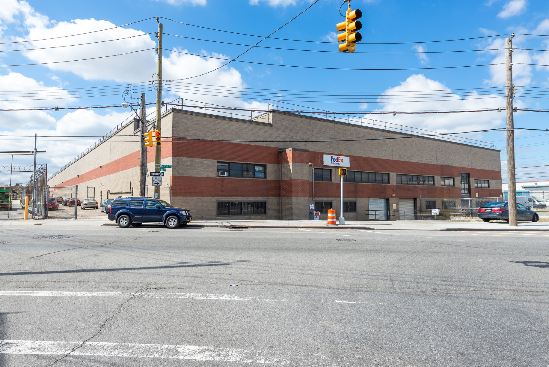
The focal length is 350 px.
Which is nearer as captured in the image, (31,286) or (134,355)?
(134,355)

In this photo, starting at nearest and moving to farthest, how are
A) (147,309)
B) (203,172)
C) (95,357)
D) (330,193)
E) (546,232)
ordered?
(95,357) < (147,309) < (546,232) < (203,172) < (330,193)

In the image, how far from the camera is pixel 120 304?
5.16 m

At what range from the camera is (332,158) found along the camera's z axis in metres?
31.5

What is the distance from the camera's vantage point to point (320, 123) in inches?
1237

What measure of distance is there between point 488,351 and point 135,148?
31.7 m

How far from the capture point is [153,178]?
20975mm

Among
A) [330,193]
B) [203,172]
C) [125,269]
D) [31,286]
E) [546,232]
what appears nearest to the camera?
[31,286]

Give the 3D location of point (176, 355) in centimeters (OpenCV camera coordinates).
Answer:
(-101, 176, 356)

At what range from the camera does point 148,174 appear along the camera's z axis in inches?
1070

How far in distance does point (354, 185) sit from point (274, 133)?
10.0m

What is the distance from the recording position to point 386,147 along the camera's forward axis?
36419 mm

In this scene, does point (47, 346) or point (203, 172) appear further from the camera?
point (203, 172)

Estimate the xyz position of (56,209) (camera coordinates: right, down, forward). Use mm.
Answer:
(-26725, 3141, 41517)

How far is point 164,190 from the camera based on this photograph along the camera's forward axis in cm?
2449

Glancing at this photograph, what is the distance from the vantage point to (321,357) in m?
3.58

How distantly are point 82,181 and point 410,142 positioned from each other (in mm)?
48421

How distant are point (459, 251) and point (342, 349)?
824 cm

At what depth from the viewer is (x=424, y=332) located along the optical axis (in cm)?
426

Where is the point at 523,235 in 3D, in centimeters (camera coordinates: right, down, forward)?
(1113, 230, 1588)

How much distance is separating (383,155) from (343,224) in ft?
55.3

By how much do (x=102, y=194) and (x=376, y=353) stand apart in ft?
143

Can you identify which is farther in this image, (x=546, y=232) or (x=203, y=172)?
(x=203, y=172)
